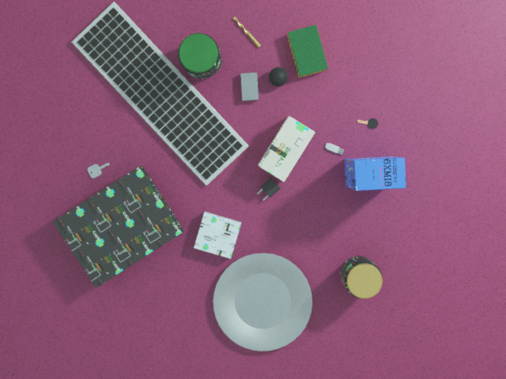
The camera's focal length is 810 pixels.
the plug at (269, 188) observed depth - 179 cm
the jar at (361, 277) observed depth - 171 cm
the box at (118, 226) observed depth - 176 cm
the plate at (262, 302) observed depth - 182 cm
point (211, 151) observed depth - 179 cm
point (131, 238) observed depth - 176 cm
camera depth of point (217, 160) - 179 cm
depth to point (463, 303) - 183 cm
